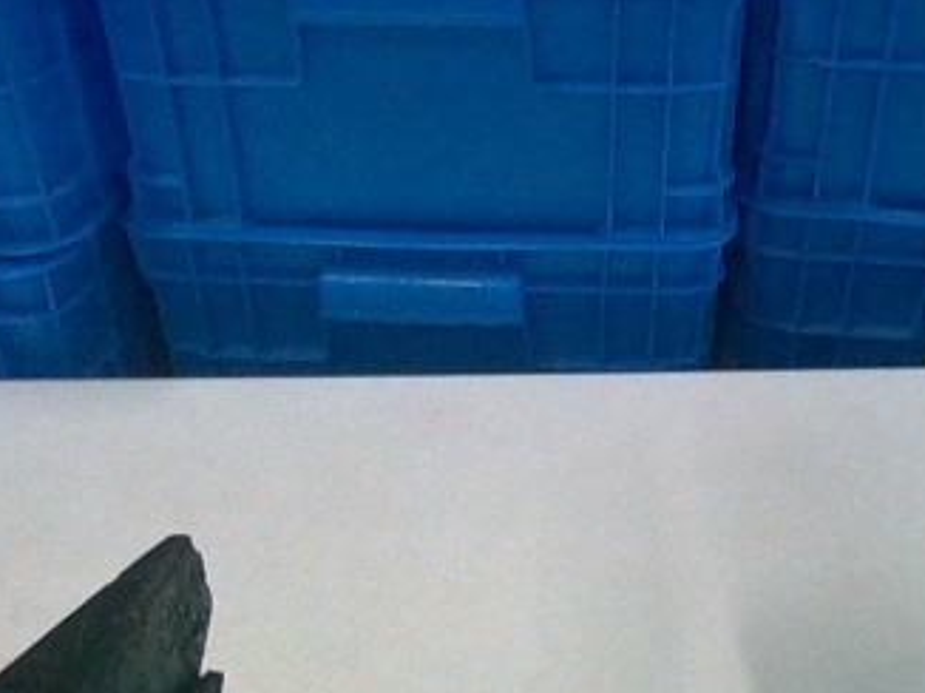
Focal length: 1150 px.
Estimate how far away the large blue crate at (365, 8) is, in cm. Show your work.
Physical size ≈ 29.1 cm
Edge pixels: (102, 6), (741, 13)
Apparent size = √((741 - 102)² + (13 - 6)²) = 639 px
Distance = focal length · physical size / apparent size = 1150 · 29.1 / 639 = 52.4 cm
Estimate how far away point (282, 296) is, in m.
0.600
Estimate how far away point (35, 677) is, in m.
0.079
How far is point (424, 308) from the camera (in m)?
0.585
